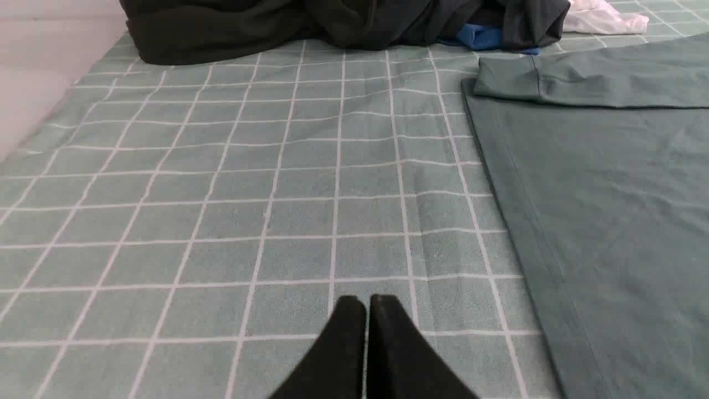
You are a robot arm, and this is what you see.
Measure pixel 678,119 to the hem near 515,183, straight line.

Roughly 6.6 inches

